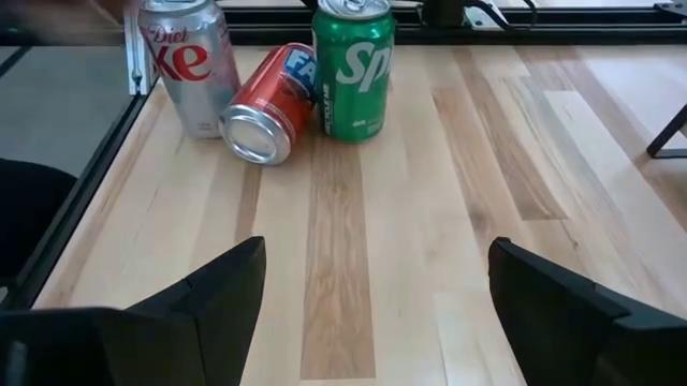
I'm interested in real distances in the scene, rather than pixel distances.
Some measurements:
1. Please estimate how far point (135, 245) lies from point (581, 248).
13.7 in
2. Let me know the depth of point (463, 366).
8.4 in
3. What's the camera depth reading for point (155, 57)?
10.8 in
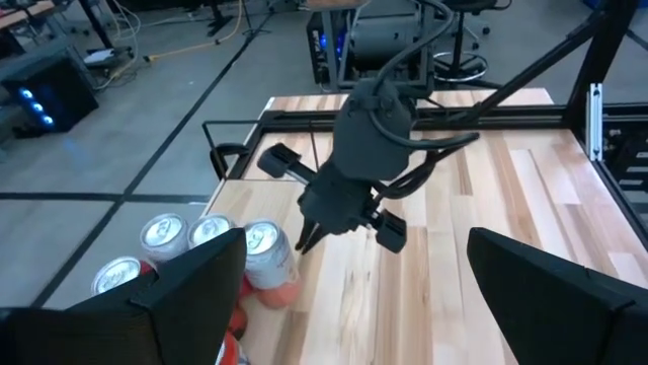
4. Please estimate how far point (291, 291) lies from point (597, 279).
16.5 in
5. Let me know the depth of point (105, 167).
88.8 in
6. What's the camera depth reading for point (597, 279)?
2.7 in
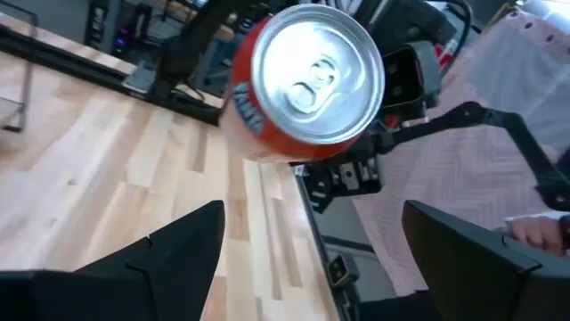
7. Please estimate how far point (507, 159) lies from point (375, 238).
40.9 in
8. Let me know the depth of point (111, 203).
16.3 in
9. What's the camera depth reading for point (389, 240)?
84.2 in
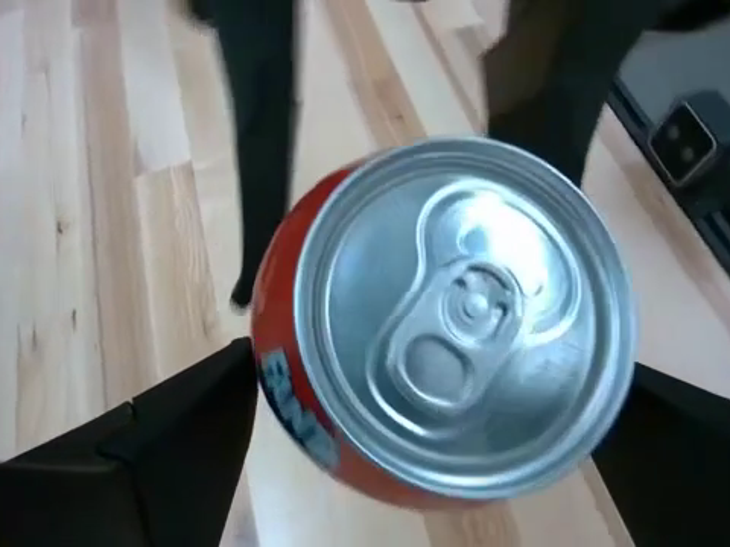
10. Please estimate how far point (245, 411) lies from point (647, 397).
2.8 in
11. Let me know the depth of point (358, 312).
3.0 in
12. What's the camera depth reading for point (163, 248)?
13.3 in
